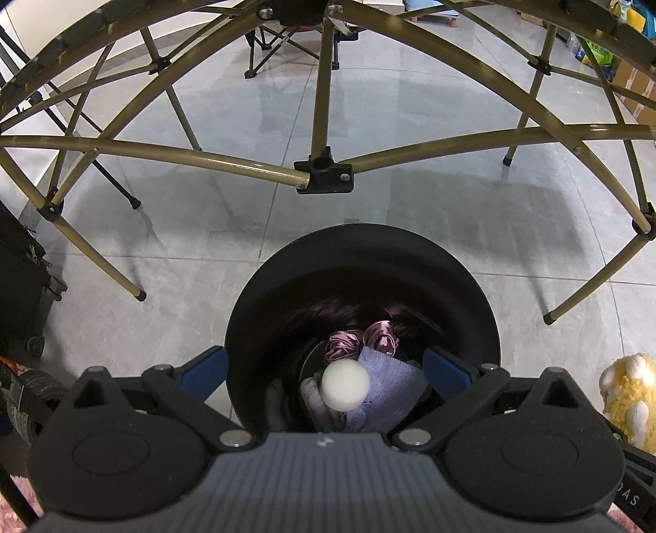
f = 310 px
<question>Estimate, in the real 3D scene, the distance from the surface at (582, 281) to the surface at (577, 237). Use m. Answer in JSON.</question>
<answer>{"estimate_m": 0.123}</answer>
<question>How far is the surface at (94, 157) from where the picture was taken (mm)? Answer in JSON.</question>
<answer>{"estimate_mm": 227}</answer>
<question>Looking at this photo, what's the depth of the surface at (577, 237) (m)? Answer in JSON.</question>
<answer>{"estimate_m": 0.551}</answer>
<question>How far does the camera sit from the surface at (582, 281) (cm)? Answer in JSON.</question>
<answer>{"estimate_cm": 50.1}</answer>
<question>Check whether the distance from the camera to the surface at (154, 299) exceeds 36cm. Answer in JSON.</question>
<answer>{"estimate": true}</answer>
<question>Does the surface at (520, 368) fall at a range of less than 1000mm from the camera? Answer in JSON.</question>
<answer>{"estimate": true}</answer>
